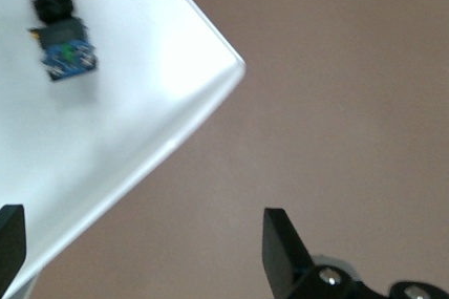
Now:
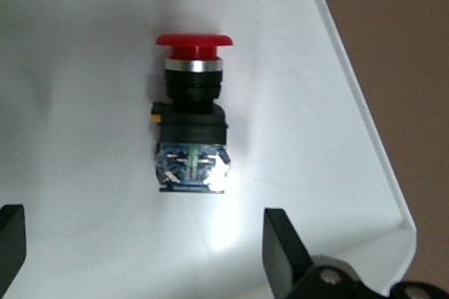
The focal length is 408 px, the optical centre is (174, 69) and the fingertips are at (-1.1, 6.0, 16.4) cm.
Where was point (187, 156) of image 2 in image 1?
[63, 53]
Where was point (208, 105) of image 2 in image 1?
[67, 15]
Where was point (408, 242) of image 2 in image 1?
[241, 72]
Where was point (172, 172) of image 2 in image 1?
[57, 68]
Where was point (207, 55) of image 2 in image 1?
out of view
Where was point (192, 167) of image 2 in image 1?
[69, 59]
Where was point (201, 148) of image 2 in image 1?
[70, 44]
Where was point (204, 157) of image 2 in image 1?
[74, 50]
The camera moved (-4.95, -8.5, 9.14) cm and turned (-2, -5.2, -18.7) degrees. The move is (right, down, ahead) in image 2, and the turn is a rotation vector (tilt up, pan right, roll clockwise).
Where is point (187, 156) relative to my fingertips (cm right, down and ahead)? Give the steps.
In image 1: (63, 53)
Lens distortion: small
Corrected for the turn = (63, 53) rotated by (2, 5.2, 18.7) degrees = (114, 11)
Disparity in y = 11 - 156 = -145 px
Pixels from centre = 11 - 69 = -58 px
Depth = (focal length · move down - pixels from centre · move ahead) / disparity = (408 · (-8.5) - (-58) · 9.14) / (-145) = (-3468 - (-530.12)) / (-145) = -2937.88 / (-145) = 20.3 cm
Right of the camera = (x - centre x) · depth / focal length = (187 - 174) · 20.3 / 408 = 0.6 cm
Down from the camera = (y - centre y) · depth / focal length = (156 - 69) · 20.3 / 408 = 4.3 cm
Offset = (right, down, depth) - fingertips = (0.6, 4.3, 20.3) - (-1.1, 6.0, 16.4) = (1.7, -1.7, 3.9) cm
Is that point where the fingertips would close? no
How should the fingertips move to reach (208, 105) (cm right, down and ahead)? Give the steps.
In image 1: (67, 15)
Lens distortion: small
Corrected for the turn = (67, 15) rotated by (2, 5.2, 18.7) degrees = (129, -24)
Disparity in y = -24 - 105 = -129 px
Pixels from centre = -24 - 69 = -93 px
Depth = (focal length · move down - pixels from centre · move ahead) / disparity = (408 · (-8.5) - (-93) · 9.14) / (-129) = (-3468 - (-850.02)) / (-129) = -2617.98 / (-129) = 20.3 cm
Right of the camera = (x - centre x) · depth / focal length = (208 - 174) · 20.3 / 408 = 1.7 cm
Down from the camera = (y - centre y) · depth / focal length = (105 - 69) · 20.3 / 408 = 1.8 cm
Offset = (right, down, depth) - fingertips = (1.7, 1.8, 20.3) - (-1.1, 6.0, 16.4) = (2.8, -4.2, 3.9) cm
Is that point where the fingertips would close? no
